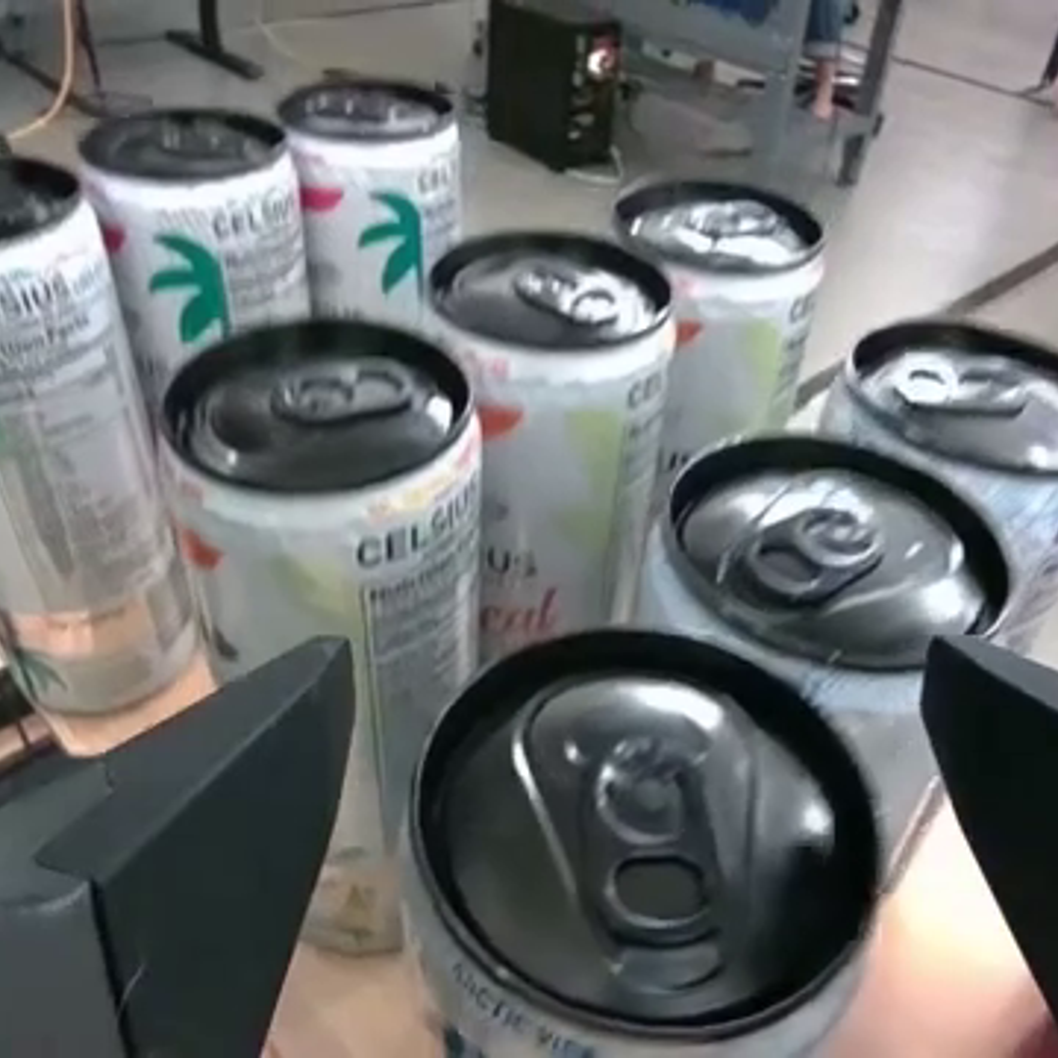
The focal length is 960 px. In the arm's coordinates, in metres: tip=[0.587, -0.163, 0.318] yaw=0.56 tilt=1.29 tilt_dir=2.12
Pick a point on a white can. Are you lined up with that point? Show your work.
White can: at (648, 839)
Going straight down, the gripper lands at: (653, 752)
Error right in the picture ≈ -0.001 m
Error up in the picture ≈ -0.011 m
Picture right, in the arm's axes = (cos(yaw), sin(yaw)) = (cos(0.56), sin(0.56)) = (0.847, 0.531)
Picture up, in the arm's axes = (-sin(yaw), cos(yaw)) = (-0.531, 0.847)
Move = error right * picture right + error up * picture up = -0.001 * (0.847, 0.531) + (-0.011) * (-0.531, 0.847) = (0.005, -0.010) m
Goal = tip + move = (0.587, -0.163) + (0.005, -0.010) = (0.592, -0.173) m
Distance to move = sqrt(0.005^2 + (-0.010)^2) = 0.011 m
Lined up (within 0.02 m)? 0.011 < 0.02, so yes
